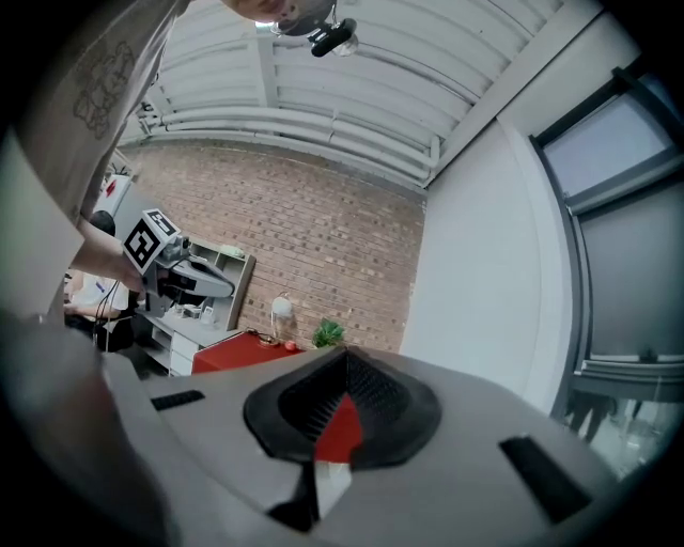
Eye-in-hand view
The camera is separated from pixel (x=345, y=167) by 5.1 feet.
Pixel (x=373, y=308) appears at a camera distance of 4.5 feet.
Measured from the camera, pixel (x=348, y=211) is 4.8 feet away.
The straight-line distance between pixel (x=373, y=308) and pixel (x=348, y=211) is 3.0 feet.
As the crow flies, pixel (x=345, y=167) to pixel (x=262, y=205) is 3.1 feet.
A straight line from pixel (x=312, y=122) to pixel (x=257, y=207) would be 3.0 feet long.
